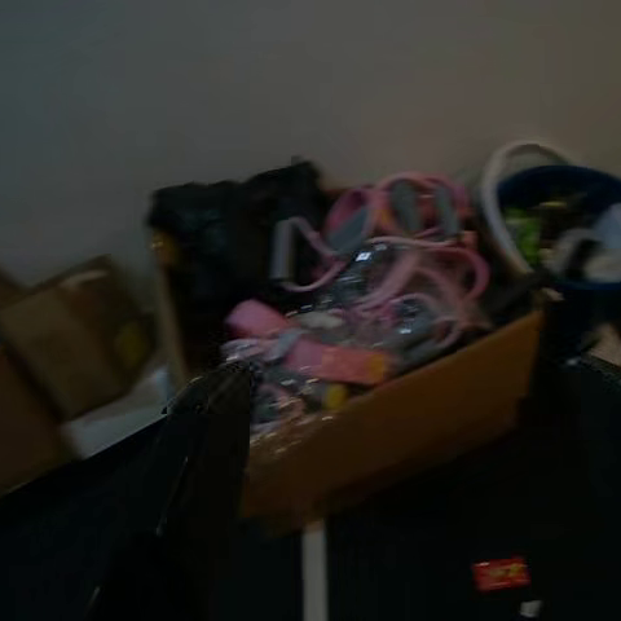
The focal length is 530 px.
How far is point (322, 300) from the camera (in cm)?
73.3
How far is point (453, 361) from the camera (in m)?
0.669
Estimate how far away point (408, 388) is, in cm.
65.9
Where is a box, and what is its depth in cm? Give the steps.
Position in the image: (79, 330)
Edges: (47, 282), (116, 398)
Span in the image = √((116 − 47)² + (398 − 282)²) = 135 px
Actual span ≈ 22.1 cm
Distance = focal length × actual span / span in the image = 530 × 22.1 / 135 = 86.8 cm
